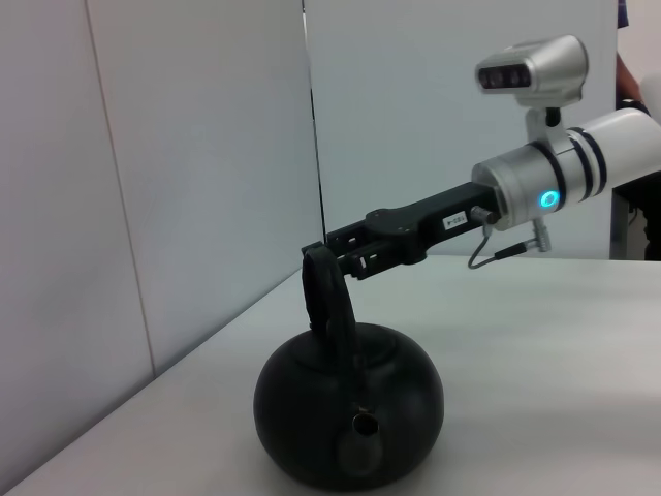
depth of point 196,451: 49 cm.
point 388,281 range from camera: 83 cm.
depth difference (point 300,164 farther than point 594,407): 40 cm.
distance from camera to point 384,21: 85 cm.
